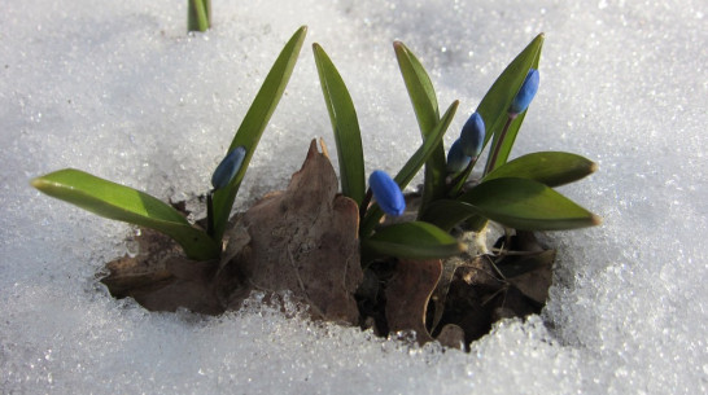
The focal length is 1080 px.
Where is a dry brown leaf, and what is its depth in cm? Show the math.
Location: (306, 242)
Edges: (313, 140), (318, 316)
Span in pixels = √((318 − 313)² + (316 − 140)²) = 176 px
Actual span ≈ 5.6 cm
Depth = focal length × actual span / span in pixels = 1080 × 5.6 / 176 = 34.4 cm
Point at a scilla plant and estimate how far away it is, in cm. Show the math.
Location: (451, 172)
Edges: (337, 152), (594, 170)
Span in pixels = √((594 − 337)² + (170 − 152)²) = 258 px
Actual span ≈ 7.8 cm
Depth = focal length × actual span / span in pixels = 1080 × 7.8 / 258 = 32.7 cm
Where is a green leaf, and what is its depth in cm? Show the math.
Location: (256, 124)
Edges: (214, 236), (302, 26)
Span in pixels = √((302 − 214)² + (236 − 26)²) = 228 px
Actual span ≈ 7.0 cm
Depth = focal length × actual span / span in pixels = 1080 × 7.0 / 228 = 33.2 cm
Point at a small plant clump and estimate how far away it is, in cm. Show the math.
Location: (359, 219)
Edges: (33, 184), (593, 215)
Span in pixels = √((593 − 33)² + (215 − 184)²) = 561 px
Actual span ≈ 17.8 cm
Depth = focal length × actual span / span in pixels = 1080 × 17.8 / 561 = 34.3 cm
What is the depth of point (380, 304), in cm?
35.2
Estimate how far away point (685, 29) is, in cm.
45.5
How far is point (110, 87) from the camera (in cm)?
40.6
